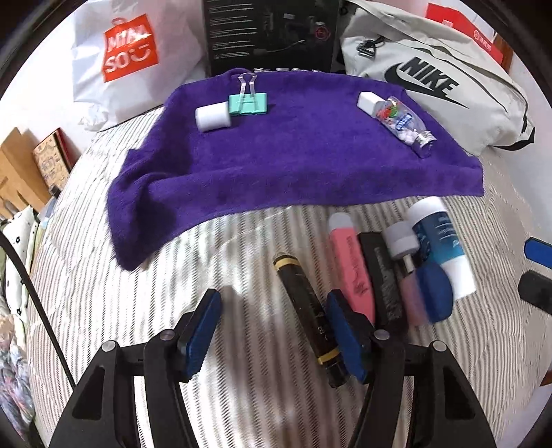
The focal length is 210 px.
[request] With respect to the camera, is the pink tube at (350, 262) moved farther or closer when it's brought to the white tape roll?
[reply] farther
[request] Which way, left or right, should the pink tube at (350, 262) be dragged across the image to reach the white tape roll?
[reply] left
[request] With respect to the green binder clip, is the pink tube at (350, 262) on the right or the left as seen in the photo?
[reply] right
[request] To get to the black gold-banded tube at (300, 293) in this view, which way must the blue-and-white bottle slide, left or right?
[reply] left
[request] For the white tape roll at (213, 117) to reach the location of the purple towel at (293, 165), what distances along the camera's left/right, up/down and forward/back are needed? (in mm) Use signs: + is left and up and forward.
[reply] -73, -77, -56
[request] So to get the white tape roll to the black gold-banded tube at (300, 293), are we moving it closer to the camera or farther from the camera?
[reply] closer
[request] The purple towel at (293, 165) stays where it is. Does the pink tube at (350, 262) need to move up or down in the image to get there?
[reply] up
